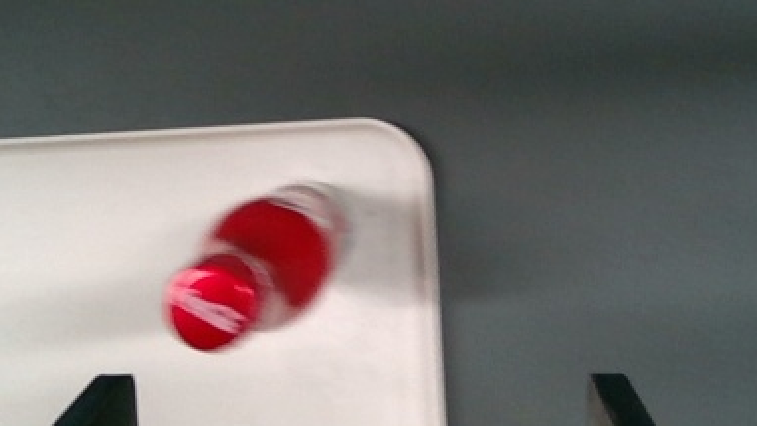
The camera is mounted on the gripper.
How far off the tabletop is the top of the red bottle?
Its top is 13.7 centimetres up.
